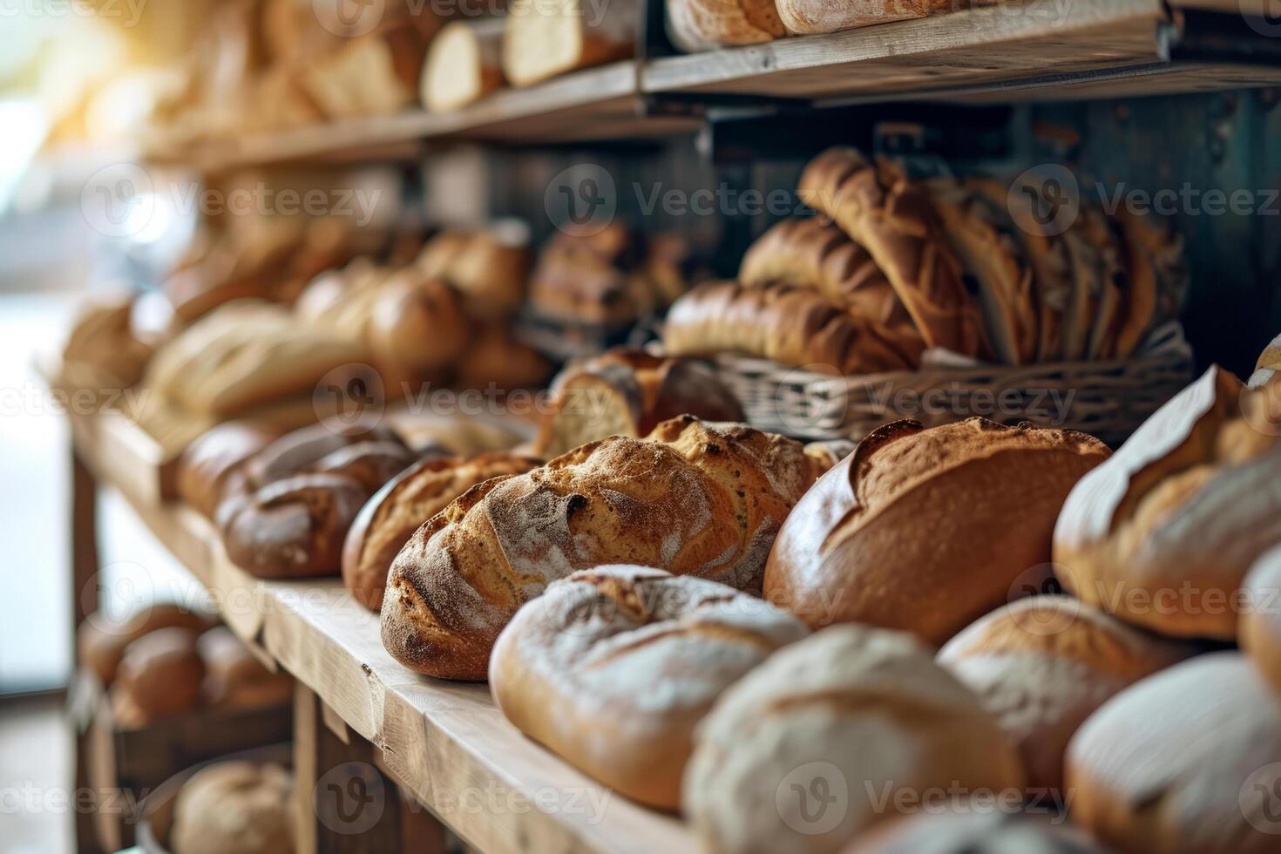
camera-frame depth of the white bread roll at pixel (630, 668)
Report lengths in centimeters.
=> Depth: 102.1 centimeters.
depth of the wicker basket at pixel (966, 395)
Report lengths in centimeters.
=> Depth: 143.0 centimeters.
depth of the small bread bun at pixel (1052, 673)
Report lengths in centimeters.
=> Depth: 98.4 centimeters.
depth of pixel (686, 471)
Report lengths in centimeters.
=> Depth: 124.8 centimeters.
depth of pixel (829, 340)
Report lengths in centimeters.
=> Depth: 145.6 centimeters.
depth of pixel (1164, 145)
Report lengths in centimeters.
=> Depth: 154.5 centimeters.
